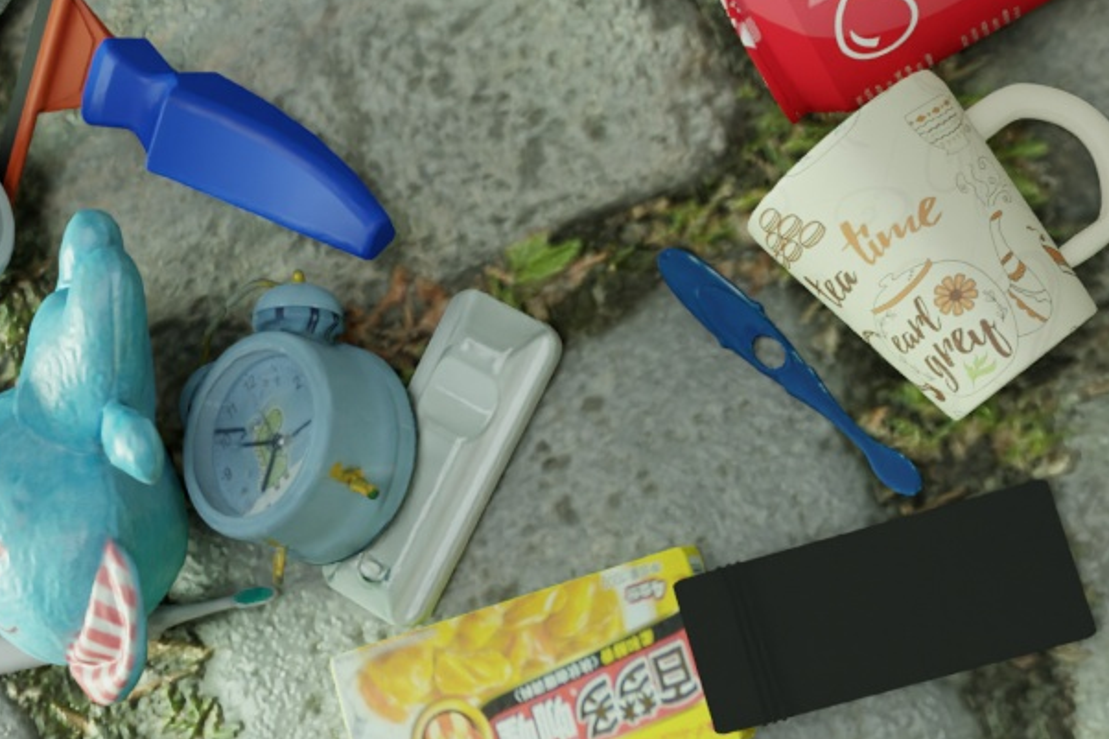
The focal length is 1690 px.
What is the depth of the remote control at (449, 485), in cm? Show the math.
Edges: (515, 307), (364, 609)
Real size across the line of sight ≈ 13.3 cm
Size in the image = √((515 - 364)² + (609 - 307)²) = 338 px
Distance = focal length · real size / size in the image = 1690 · 13.3 / 338 = 66.5 cm
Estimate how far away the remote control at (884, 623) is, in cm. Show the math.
Edges: (693, 657), (1074, 556)
Real size across the line of sight ≈ 13.7 cm
Size in the image = √((1074 - 693)² + (657 - 556)²) = 394 px
Distance = focal length · real size / size in the image = 1690 · 13.7 / 394 = 58.8 cm
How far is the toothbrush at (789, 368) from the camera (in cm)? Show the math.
Edges: (665, 250), (912, 496)
Real size across the line of sight ≈ 12.8 cm
Size in the image = √((912 - 665)² + (496 - 250)²) = 349 px
Distance = focal length · real size / size in the image = 1690 · 12.8 / 349 = 62.0 cm
